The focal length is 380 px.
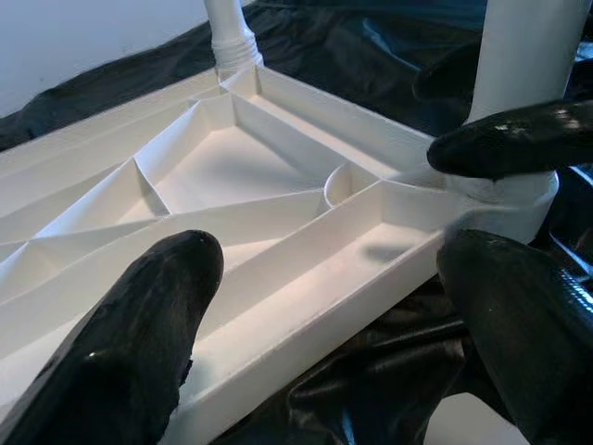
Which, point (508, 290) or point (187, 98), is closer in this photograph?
point (508, 290)

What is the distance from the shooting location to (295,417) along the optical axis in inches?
5.61

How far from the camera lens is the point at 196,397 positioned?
0.369ft

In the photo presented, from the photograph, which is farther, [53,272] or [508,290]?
[53,272]

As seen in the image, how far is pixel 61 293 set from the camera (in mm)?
178

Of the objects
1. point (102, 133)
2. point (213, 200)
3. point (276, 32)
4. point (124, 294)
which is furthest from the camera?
point (276, 32)

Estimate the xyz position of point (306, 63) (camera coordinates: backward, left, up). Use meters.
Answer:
(-0.383, -0.006, 0.163)

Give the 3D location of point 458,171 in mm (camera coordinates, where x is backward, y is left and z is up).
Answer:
(-138, -58, 19)

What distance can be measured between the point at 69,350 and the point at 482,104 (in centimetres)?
15.5

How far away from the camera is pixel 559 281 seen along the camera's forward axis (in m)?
0.07

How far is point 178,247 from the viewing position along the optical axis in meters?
0.08

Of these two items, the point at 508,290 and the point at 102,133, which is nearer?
the point at 508,290

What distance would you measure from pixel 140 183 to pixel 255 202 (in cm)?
10.9

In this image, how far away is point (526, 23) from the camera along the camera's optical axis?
12.3 centimetres

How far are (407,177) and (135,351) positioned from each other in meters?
0.16

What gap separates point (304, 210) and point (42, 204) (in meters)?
0.17

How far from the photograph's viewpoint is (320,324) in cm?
13.6

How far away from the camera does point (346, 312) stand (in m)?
0.14

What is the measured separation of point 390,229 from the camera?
18.5cm

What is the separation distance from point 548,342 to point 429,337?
0.10 meters

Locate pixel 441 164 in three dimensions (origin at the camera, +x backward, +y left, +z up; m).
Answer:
(-0.139, -0.052, 0.022)

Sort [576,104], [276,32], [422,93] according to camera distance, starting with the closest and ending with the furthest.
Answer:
[576,104] → [422,93] → [276,32]

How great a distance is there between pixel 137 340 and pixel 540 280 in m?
0.07
